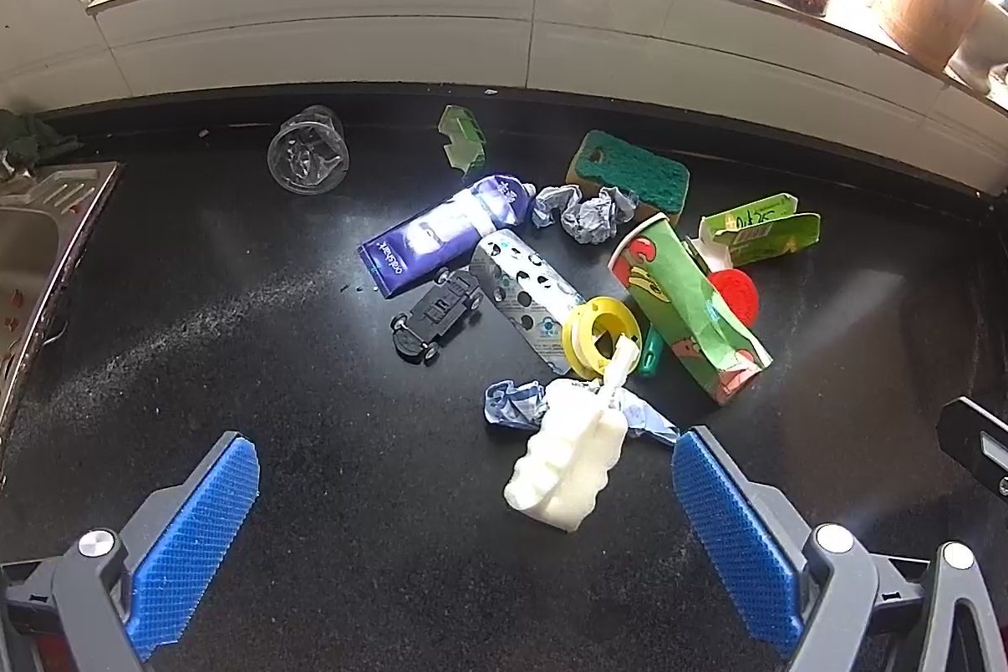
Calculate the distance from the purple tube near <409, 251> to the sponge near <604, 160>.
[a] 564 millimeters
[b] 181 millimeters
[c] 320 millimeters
b
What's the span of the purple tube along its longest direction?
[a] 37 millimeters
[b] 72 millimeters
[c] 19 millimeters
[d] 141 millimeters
d
